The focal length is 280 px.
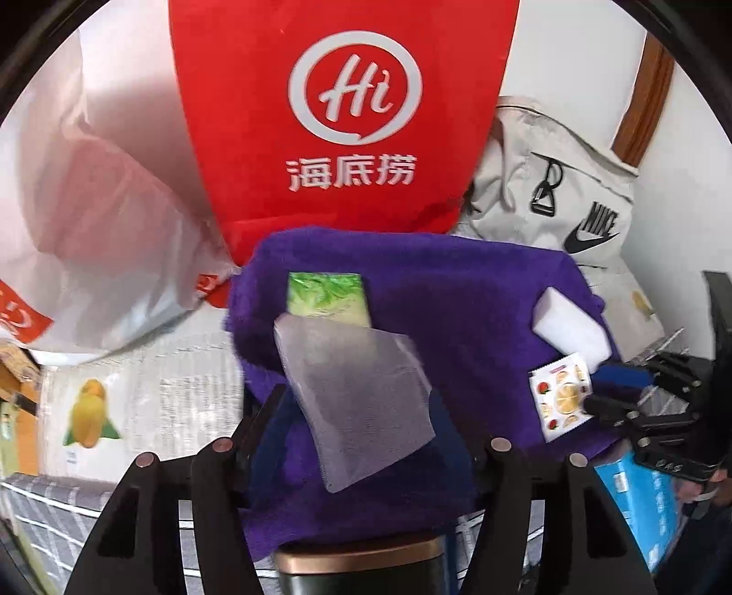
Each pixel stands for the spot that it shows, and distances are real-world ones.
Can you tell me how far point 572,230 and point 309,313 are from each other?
30.0 centimetres

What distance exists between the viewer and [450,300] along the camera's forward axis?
238 millimetres

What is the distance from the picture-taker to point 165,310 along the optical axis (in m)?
0.185

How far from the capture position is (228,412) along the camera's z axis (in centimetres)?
17.7

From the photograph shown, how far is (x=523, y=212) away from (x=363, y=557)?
31.3 centimetres

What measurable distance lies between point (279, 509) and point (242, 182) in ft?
0.692

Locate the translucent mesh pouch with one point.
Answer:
(354, 402)

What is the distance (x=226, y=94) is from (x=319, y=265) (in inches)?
5.97

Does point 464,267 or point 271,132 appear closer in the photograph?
point 271,132

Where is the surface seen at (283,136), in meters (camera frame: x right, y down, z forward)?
(-0.051, -0.121, 0.154)

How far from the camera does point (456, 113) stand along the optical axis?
0.519ft

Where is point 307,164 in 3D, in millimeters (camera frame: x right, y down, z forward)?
(-38, -109, 177)

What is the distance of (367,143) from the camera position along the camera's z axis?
0.171 meters

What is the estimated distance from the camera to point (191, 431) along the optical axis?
164mm

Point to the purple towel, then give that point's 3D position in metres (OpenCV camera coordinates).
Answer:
(476, 292), at (0.107, -0.024, 0.246)

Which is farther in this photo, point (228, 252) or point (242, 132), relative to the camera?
point (228, 252)

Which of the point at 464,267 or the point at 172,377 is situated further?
the point at 464,267

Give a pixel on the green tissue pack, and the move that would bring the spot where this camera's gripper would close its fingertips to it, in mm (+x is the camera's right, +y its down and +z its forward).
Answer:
(327, 300), offset (-24, -48, 69)

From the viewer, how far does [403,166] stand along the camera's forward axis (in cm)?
19.3

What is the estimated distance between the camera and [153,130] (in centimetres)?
14.0
